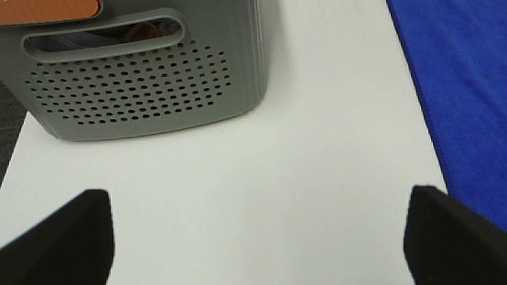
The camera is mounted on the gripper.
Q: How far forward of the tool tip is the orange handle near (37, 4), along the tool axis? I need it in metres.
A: 0.204 metres
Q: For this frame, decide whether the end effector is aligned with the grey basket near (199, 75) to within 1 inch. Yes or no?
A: no
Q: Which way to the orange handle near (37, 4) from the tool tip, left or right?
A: left
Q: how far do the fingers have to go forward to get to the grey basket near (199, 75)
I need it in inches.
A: 10.7 inches
